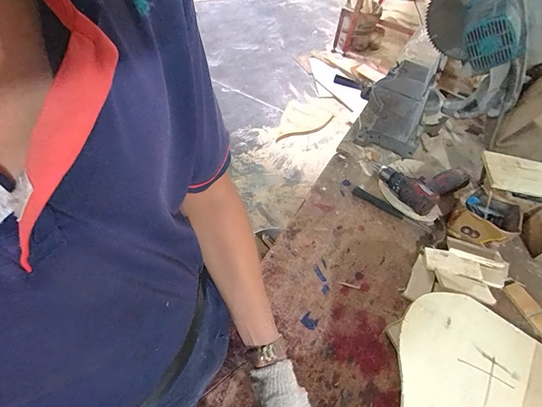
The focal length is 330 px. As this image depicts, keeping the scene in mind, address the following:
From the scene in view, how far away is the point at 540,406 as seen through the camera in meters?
0.446

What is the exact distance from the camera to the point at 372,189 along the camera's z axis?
85.0 centimetres

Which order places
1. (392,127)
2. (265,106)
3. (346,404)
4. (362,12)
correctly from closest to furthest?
(346,404)
(392,127)
(265,106)
(362,12)

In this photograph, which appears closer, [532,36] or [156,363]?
[156,363]

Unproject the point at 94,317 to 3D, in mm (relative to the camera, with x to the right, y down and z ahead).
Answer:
(-133, 85, 251)

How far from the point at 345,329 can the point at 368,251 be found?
0.593 ft

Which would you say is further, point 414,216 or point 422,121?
point 422,121

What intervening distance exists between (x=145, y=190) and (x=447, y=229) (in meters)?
0.704

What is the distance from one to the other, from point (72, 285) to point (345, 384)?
1.599 ft

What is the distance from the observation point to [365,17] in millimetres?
2383

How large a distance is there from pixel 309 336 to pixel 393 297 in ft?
0.618

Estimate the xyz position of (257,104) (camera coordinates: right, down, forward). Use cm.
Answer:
(-8.7, -63.8, 215.7)

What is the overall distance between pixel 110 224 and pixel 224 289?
240 mm

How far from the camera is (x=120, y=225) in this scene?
253 mm

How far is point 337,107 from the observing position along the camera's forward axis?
2167 millimetres

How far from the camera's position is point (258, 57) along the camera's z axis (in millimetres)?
2503

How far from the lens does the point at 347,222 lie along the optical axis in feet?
2.519

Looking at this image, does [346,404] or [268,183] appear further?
[268,183]

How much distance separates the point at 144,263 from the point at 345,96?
6.945 feet

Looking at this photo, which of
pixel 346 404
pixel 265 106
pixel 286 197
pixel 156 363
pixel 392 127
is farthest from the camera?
pixel 265 106

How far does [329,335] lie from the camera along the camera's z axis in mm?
605

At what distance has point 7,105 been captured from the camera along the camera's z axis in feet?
0.526

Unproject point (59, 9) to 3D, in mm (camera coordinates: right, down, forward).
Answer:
(-103, -95, 163)
